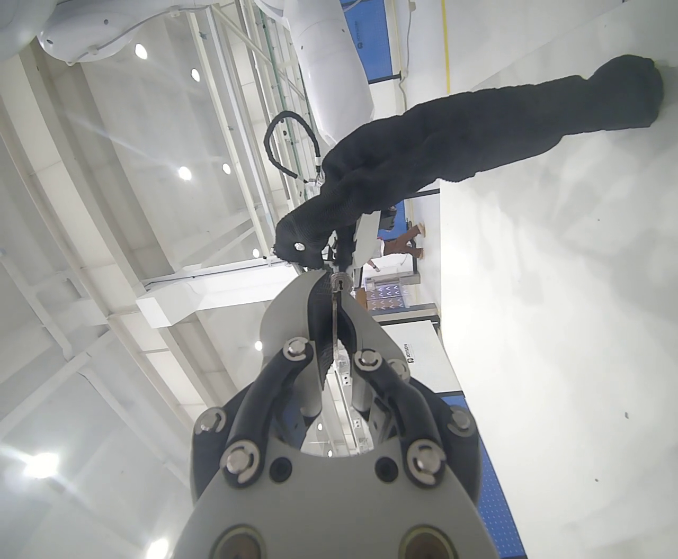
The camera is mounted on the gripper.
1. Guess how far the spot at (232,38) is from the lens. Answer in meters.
4.26
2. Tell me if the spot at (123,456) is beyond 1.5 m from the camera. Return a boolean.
True
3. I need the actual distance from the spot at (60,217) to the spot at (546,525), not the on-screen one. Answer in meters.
5.31
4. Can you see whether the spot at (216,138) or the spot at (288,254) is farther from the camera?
spot at (216,138)
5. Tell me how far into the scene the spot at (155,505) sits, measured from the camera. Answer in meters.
3.75
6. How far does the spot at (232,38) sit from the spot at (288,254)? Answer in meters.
6.37
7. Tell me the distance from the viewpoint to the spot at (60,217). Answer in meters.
3.30
